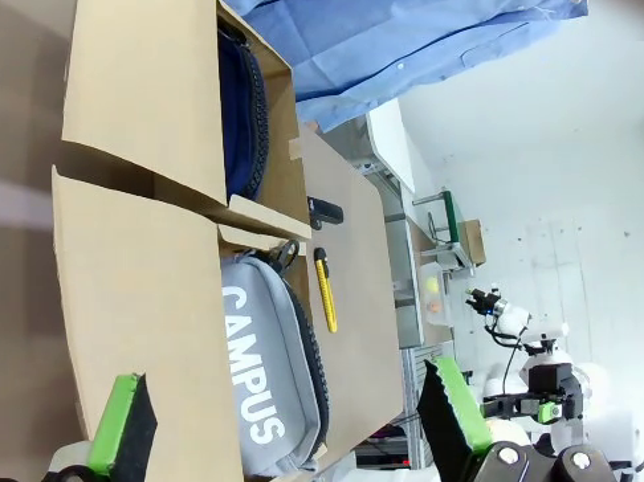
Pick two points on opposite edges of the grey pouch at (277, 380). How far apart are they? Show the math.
True size ~ 18.6 cm
Opposite edges: (262, 259), (290, 472)
Apparent size = sqrt((290 - 262)**2 + (472 - 259)**2) = 215 px
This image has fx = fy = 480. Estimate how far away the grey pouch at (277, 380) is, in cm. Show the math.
Depth = focal length * true size / apparent size = 480 * 18.6 / 215 = 41.5 cm
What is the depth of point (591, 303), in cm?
262.9
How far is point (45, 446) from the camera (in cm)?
30.2
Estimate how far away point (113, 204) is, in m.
0.26
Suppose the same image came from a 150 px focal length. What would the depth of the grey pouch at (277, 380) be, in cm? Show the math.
Depth = focal length * true size / apparent size = 150 * 18.6 / 215 = 13.0 cm
